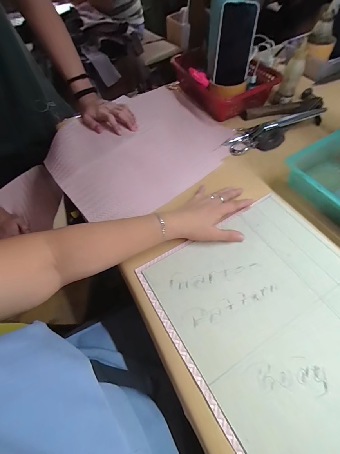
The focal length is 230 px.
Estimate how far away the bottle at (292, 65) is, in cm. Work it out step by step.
Edges: (307, 36), (280, 101)
Real size across the view ≈ 16.8 cm
Size in pixels = √((307 − 280)² + (101 − 36)²) = 70 px
Depth = focal length × real size ÷ size in pixels = 230 × 16.8 ÷ 70 = 55.2 cm
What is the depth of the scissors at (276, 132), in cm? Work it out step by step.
Edges: (223, 143), (324, 112)
Real size across the view ≈ 24.7 cm
Size in pixels = √((324 − 223)² + (143 − 112)²) = 106 px
Depth = focal length × real size ÷ size in pixels = 230 × 24.7 ÷ 106 = 53.6 cm
